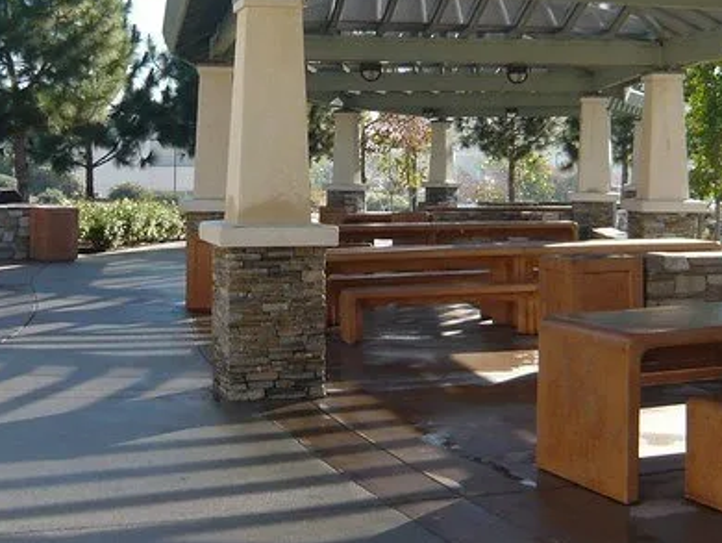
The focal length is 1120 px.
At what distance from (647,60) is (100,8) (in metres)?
14.2

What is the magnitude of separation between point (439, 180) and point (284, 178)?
18.8 meters

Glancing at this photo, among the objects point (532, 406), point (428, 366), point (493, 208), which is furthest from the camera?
point (493, 208)

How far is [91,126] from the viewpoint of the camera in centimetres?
2546

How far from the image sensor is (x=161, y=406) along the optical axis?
7.95 meters

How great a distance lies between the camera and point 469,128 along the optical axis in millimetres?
32032

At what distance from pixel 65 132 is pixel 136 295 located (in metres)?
11.3

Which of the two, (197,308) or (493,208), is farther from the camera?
(493,208)

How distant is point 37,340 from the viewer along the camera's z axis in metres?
10.7

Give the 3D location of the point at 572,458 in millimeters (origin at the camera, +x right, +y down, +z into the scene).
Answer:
(1123, 983, 5968)

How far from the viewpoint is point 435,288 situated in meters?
10.4

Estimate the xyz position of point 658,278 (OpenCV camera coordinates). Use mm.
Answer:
(2407, 59, 8988)

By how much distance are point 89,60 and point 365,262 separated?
610 inches

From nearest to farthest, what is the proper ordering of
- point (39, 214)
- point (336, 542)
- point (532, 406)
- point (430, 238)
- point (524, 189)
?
point (336, 542) < point (532, 406) < point (430, 238) < point (39, 214) < point (524, 189)

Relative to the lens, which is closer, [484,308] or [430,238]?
[484,308]

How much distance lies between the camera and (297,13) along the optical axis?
8.19 meters

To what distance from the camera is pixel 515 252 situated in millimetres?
10817

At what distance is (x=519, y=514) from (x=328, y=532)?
0.94m

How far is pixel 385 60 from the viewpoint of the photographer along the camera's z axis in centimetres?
1310

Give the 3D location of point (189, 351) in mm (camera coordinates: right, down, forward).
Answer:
(-1551, 712, 10334)

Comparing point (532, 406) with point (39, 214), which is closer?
point (532, 406)

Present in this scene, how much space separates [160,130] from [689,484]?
23103 mm

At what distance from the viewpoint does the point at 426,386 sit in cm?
857
